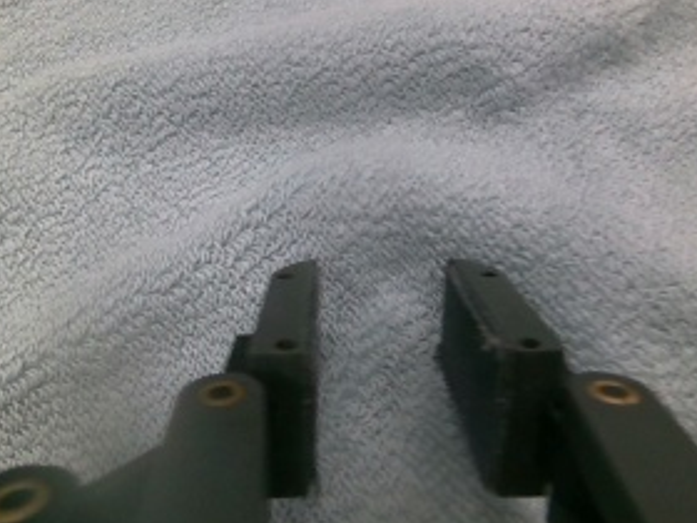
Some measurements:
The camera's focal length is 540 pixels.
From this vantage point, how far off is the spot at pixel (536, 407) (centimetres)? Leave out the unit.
7.5
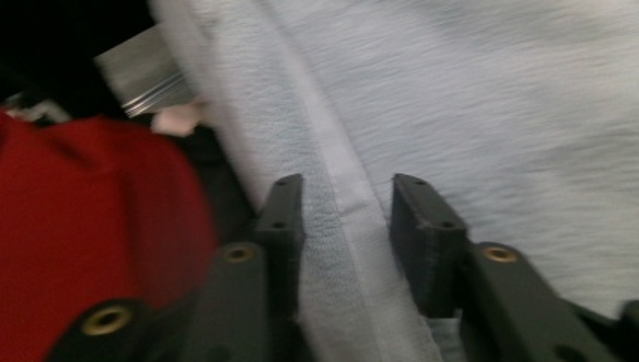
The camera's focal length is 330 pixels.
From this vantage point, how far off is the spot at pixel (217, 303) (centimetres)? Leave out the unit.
5.6
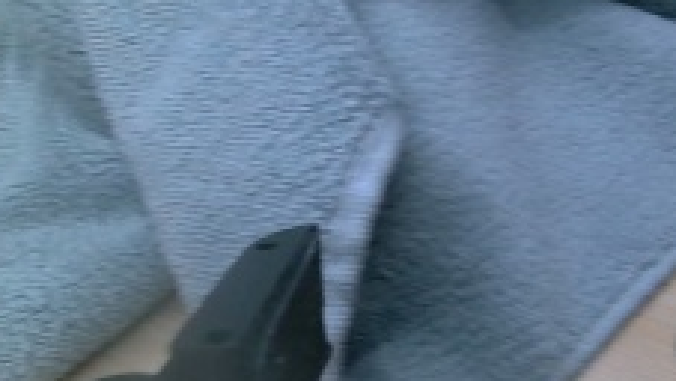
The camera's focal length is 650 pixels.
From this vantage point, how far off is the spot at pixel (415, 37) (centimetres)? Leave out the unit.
17.4
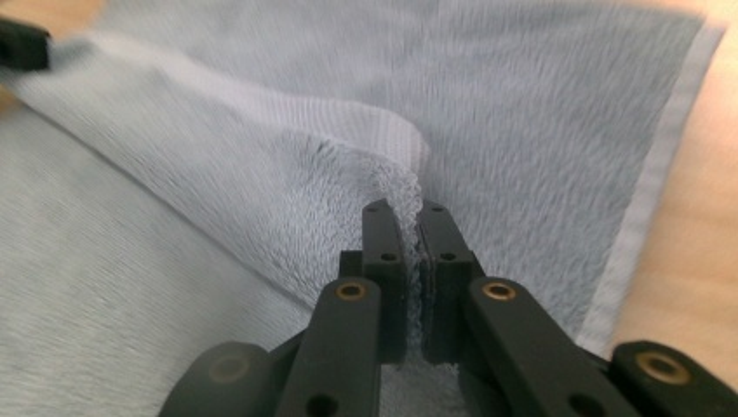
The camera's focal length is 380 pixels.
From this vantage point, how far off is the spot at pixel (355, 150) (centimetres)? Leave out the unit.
13.2
